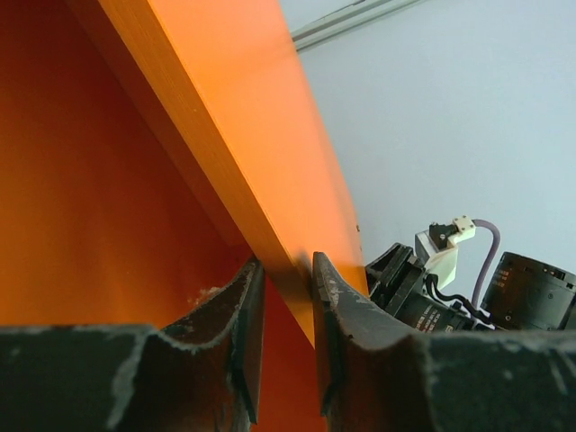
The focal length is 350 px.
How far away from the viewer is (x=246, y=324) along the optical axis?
0.082 metres

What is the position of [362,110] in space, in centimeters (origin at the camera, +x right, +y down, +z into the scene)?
(12.2, -18.7, 62.2)

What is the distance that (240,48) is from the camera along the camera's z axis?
144mm

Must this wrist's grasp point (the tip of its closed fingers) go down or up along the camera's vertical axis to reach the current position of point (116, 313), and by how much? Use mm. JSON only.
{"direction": "down", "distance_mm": 47}

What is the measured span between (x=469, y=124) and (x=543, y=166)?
0.128 metres

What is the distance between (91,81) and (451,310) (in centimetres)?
35.5

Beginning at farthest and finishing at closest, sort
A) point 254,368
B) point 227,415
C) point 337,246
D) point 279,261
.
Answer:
1. point 337,246
2. point 279,261
3. point 254,368
4. point 227,415

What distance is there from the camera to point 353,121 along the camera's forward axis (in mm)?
626

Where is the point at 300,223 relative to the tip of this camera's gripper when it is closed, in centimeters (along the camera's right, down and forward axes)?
(0.5, -1.6, 0.3)

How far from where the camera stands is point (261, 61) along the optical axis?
0.173 meters

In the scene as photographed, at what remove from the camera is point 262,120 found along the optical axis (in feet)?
0.468

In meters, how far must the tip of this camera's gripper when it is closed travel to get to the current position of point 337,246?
0.088

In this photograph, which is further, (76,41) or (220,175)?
(76,41)

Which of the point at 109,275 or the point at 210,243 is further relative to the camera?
the point at 210,243

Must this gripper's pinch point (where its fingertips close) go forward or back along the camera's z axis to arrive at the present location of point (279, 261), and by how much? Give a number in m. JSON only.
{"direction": "back", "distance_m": 0.028}

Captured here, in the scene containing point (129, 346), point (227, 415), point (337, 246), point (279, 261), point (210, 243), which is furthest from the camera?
point (210, 243)

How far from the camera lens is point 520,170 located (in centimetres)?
55.0

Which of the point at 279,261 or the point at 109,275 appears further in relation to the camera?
the point at 109,275

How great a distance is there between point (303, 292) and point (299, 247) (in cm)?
1.8

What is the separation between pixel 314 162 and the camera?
0.241 metres

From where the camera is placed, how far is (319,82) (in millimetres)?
645

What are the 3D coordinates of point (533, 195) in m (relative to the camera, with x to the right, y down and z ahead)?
(0.375, -0.031, 0.543)

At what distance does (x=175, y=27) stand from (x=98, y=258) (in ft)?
0.632

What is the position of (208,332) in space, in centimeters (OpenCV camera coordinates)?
(-1.8, 2.5, 7.3)

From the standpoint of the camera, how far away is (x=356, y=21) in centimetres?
61.1

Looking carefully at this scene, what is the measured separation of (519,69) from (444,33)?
0.442 ft

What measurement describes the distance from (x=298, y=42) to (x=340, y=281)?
0.624 meters
